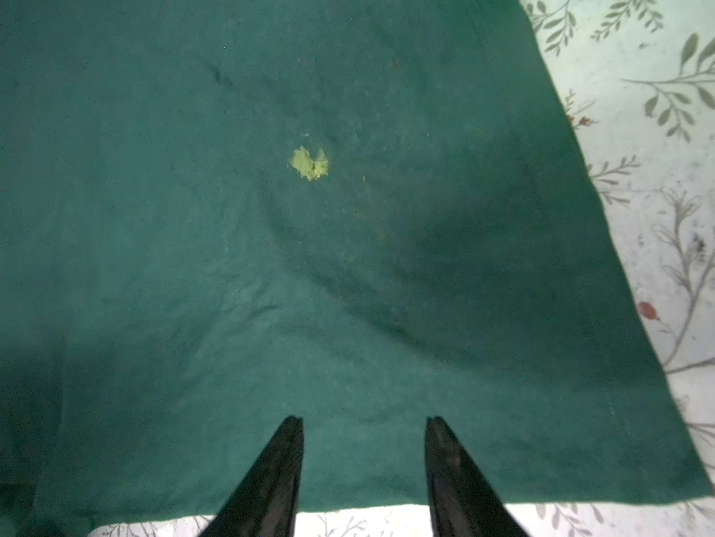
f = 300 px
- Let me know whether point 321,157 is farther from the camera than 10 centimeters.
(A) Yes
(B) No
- (A)
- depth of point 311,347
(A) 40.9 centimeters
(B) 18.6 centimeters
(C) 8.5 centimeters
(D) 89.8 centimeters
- (B)
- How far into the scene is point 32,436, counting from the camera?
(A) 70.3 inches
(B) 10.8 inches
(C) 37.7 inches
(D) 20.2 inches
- (B)
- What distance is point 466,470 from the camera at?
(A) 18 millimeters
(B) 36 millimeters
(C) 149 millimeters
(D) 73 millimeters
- (D)
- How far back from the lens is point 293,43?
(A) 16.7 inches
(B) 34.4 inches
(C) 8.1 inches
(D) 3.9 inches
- (C)
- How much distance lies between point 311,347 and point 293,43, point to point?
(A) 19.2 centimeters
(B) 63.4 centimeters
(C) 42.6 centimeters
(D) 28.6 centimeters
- (A)
